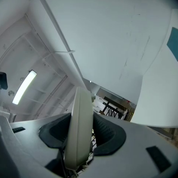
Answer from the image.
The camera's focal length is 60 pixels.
farther from camera: point (41, 49) or point (98, 100)? Answer: It's point (98, 100).
Is the camera more than 0.51m away from point (45, 45)? Answer: Yes.
Work out which of point (117, 110) and point (34, 88) is closer to the camera. Answer: Point (34, 88) is the nearer one.
point (62, 99) or point (81, 85) nearer to camera Answer: Looks like point (81, 85).
What is the distance between point (81, 85) and point (62, 99), measured point to point? A rough figure will do. Answer: Roughly 2.0m.
